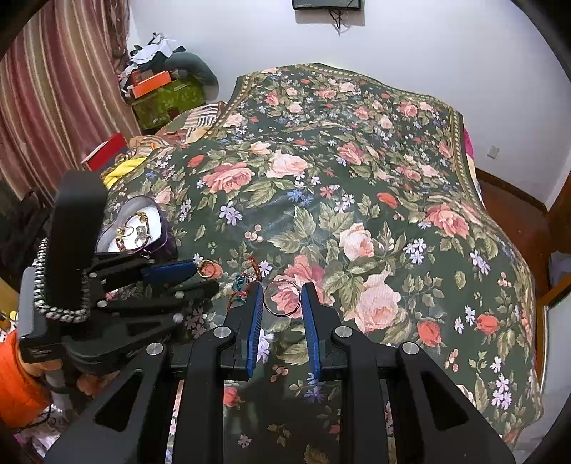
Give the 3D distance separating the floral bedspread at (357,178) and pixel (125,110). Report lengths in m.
Straight-line distance, the floral bedspread at (357,178) to pixel (125,110): 1.826 meters.
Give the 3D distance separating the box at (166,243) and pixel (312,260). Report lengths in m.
Straight-line distance, the box at (166,243) to pixel (312,260): 0.144 meters.
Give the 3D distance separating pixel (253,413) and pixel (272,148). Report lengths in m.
Straight-line distance, pixel (253,413) to pixel (272,148): 0.288 meters.
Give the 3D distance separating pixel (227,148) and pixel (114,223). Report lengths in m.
Straight-line distance, pixel (227,148) to pixel (114,223): 0.179 meters.
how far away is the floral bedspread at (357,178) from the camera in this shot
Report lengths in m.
The floral bedspread at (357,178) appears at a camera distance of 0.237 meters.
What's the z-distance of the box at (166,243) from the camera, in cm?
The box at (166,243) lies at roughly 20.4 centimeters from the camera.
